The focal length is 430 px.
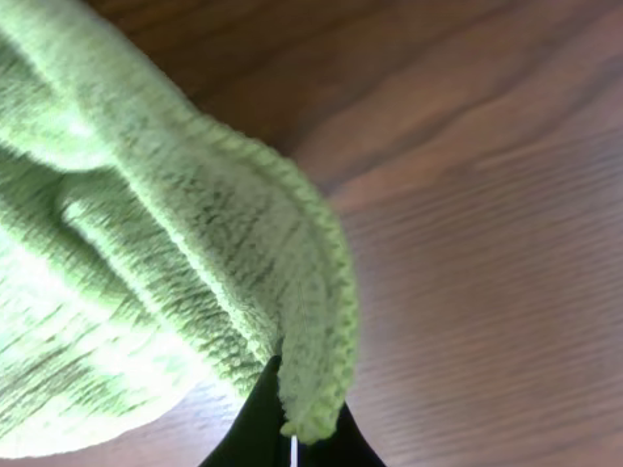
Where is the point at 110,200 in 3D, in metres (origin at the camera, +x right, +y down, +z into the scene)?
(-0.070, -0.012, 0.144)

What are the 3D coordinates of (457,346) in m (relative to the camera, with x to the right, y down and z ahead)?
(0.066, 0.052, 0.197)

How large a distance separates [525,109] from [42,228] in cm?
17.8

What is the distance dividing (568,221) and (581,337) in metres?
0.063

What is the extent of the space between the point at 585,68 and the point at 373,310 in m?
0.118

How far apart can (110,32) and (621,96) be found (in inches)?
6.87

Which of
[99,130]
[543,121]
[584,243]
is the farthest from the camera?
[584,243]

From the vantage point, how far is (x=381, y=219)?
16.8cm

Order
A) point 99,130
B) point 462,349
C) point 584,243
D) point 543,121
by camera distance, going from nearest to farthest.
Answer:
point 99,130 < point 543,121 < point 584,243 < point 462,349

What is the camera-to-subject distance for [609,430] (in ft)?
0.743

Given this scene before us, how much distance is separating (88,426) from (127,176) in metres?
0.120

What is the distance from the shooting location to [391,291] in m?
0.183

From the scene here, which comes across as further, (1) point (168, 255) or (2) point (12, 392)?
(2) point (12, 392)

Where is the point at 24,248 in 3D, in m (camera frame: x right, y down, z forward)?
(-0.106, 0.006, 0.152)

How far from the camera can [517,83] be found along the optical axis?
0.149m

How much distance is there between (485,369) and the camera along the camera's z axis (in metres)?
0.204

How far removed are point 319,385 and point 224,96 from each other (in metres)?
0.106

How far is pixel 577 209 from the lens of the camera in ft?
0.561

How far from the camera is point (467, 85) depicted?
148 mm

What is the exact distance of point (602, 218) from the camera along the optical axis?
0.173 meters

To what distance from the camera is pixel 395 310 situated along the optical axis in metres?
0.187

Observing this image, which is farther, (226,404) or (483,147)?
(226,404)

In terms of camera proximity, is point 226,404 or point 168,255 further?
point 226,404
